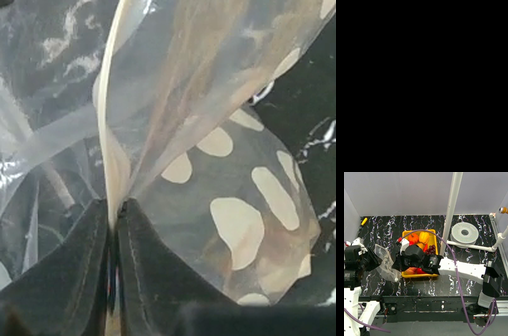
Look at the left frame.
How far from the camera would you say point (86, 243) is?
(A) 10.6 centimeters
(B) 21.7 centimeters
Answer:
(A) 10.6 centimeters
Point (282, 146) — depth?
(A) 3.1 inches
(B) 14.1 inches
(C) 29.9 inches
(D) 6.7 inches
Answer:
(B) 14.1 inches
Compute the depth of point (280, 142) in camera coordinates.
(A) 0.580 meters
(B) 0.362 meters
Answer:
(B) 0.362 meters
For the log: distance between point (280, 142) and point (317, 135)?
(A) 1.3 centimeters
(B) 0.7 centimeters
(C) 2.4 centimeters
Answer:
(C) 2.4 centimeters
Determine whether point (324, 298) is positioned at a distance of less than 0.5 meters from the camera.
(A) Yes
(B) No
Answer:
(A) Yes
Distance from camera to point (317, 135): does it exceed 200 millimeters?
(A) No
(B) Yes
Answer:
(B) Yes
